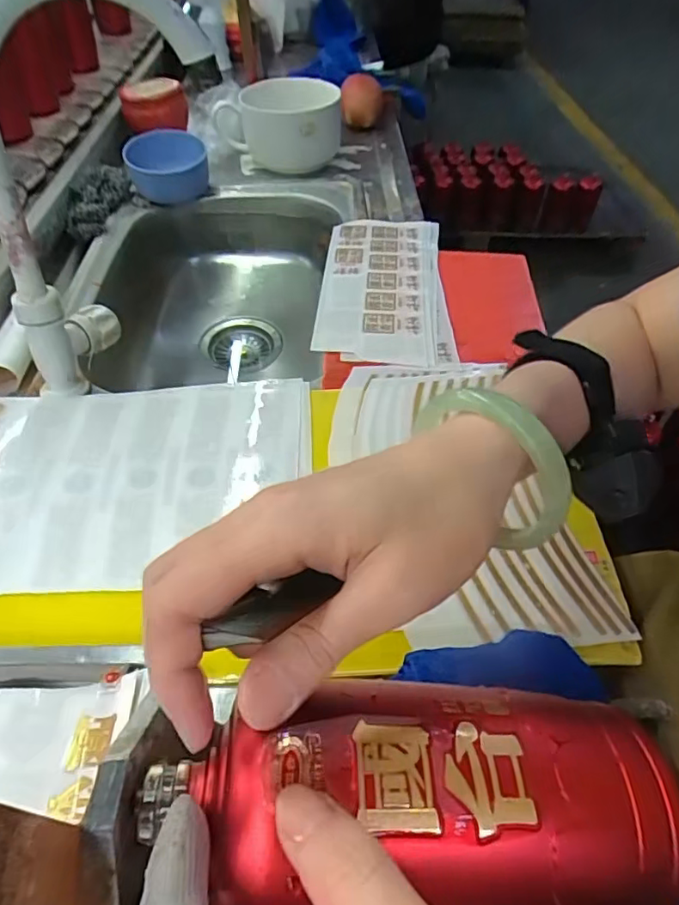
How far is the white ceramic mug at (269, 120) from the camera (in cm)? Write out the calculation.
Edges: (213, 124), (341, 124)
Real span ~ 19.3 cm
Span in pixels = 341 - 213 = 128 px
Focal length ~ 540 px
Distance from the camera = focal length * real span / span in pixels = 540 * 19.3 / 128 = 81.4 cm
